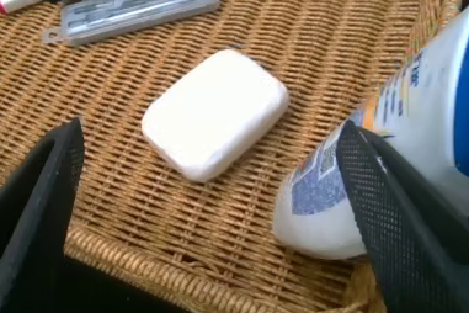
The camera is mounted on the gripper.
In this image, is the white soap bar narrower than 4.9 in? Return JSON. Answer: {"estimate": true}
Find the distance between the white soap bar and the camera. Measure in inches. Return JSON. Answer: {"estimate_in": 9.3}
